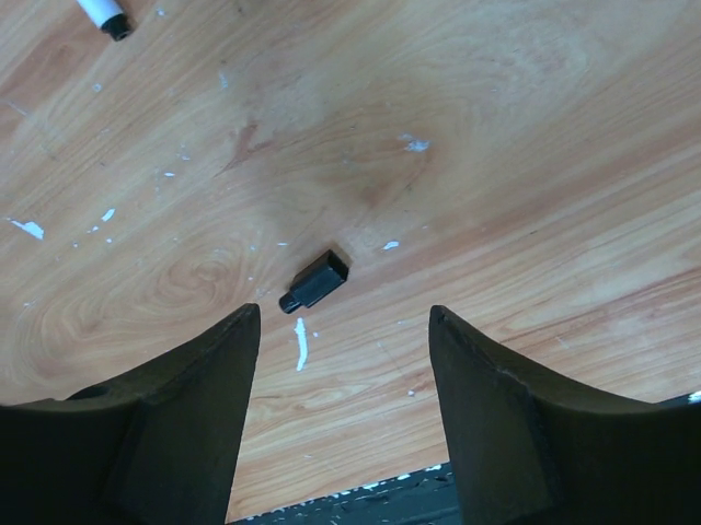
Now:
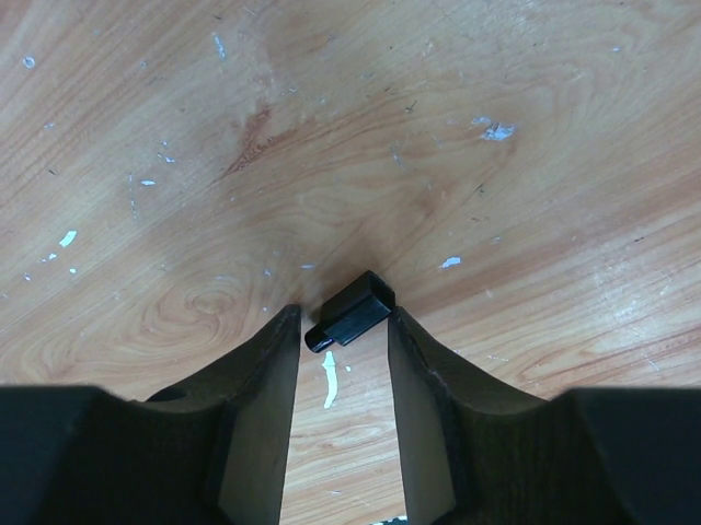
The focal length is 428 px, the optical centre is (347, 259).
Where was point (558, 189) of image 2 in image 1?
[466, 190]
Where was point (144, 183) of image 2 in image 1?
[166, 174]
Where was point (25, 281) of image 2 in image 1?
[73, 247]
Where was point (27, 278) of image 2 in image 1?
[75, 245]
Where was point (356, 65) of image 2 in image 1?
[315, 95]
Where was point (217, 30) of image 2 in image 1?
[222, 69]
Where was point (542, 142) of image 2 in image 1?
[450, 154]
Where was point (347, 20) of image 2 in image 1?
[309, 66]
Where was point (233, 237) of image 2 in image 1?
[228, 219]
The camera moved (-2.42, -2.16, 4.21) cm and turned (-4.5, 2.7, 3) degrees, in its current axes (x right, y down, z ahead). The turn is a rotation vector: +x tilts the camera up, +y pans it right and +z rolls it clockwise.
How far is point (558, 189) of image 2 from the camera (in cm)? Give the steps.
In image 1: (466, 190)
Lens distortion: small
Without the rotation = (466, 190) rotated by (4.5, -2.7, -3) degrees = (442, 150)
Shift in x = 442 − 558 = -116 px
Pixels from centre = 442 − 347 = 95 px
Depth = (focal length × move right − pixels from centre × move ahead) / shift = (428 × (-2.42) − 95 × 4.21) / (-116) = (-1035.76 − 399.95) / (-116) = -1435.71 / (-116) = 12.4 cm
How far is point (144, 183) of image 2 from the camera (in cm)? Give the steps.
In image 1: (166, 174)
Lens distortion: small
Without the rotation = (166, 174) rotated by (4.5, -2.7, -3) degrees = (133, 147)
Shift in y = 147 − 183 = -36 px
Pixels from centre = 147 − 259 = -112 px
Depth = (focal length × move down − pixels from centre × move ahead) / shift = (428 × (-2.16) − (-112) × 4.21) / (-36) = (-924.48 − (-471.52)) / (-36) = -452.96 / (-36) = 12.6 cm
